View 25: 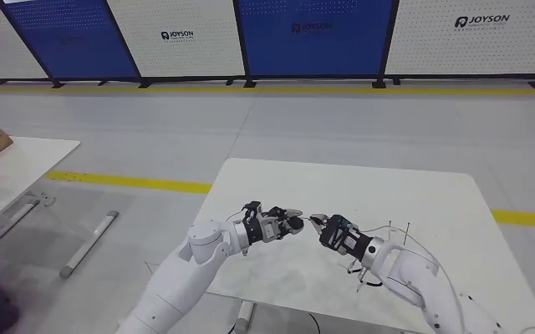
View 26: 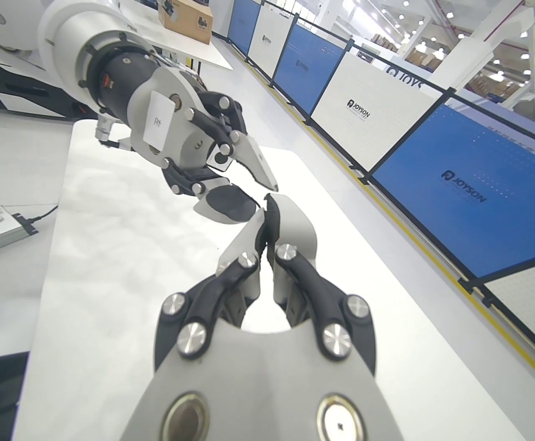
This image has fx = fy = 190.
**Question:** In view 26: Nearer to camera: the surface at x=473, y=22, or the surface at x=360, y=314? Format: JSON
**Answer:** {"result": "surface at x=360, y=314"}

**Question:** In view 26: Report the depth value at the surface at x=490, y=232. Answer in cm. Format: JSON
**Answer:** {"result_cm": 146}

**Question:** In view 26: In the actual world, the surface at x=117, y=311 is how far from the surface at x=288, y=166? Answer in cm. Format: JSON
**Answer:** {"result_cm": 46}

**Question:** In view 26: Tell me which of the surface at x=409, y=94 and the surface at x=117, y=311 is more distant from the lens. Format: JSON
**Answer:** {"result": "surface at x=409, y=94"}

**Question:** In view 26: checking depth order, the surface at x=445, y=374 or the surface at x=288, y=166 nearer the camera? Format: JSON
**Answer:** {"result": "surface at x=445, y=374"}

